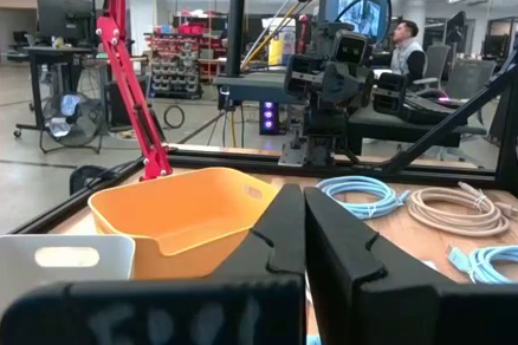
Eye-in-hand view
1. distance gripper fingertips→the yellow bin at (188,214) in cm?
44.6 centimetres, roughly.
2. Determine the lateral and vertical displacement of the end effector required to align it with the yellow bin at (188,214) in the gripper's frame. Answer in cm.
Move the gripper 12.7 centimetres left and 22.7 centimetres down.
